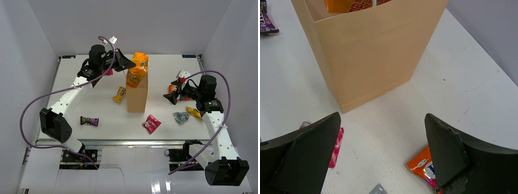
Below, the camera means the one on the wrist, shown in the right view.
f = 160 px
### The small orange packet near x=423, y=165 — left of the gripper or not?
nope

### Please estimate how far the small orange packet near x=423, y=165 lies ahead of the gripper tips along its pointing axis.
about 2.5 centimetres

